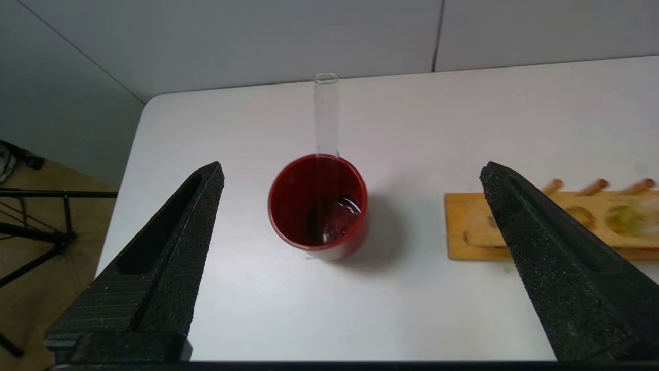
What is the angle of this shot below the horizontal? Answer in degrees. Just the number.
66

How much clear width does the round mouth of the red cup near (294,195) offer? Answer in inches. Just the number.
3

